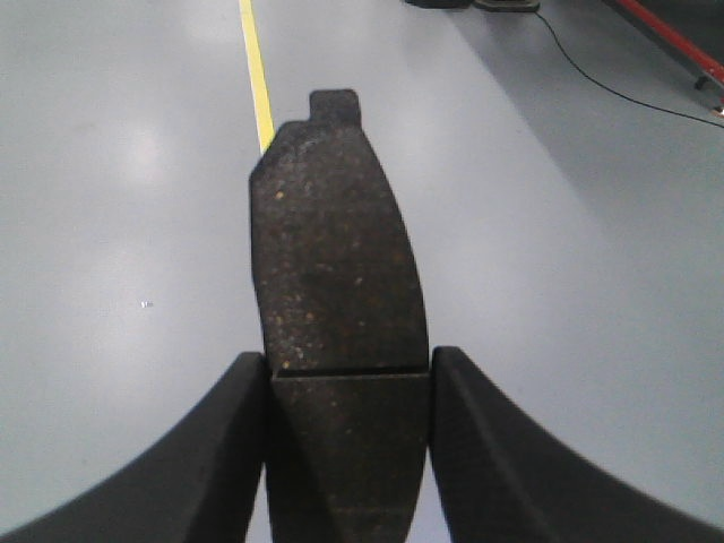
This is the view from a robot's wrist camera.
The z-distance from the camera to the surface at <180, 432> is 0.084 m.
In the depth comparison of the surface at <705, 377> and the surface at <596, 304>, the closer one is the surface at <596, 304>.
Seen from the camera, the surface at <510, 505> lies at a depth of 0.072 m.
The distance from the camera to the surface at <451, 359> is 0.111 m.
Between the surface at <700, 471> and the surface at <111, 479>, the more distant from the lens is the surface at <700, 471>.
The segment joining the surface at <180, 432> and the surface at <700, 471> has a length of 1.611 m.
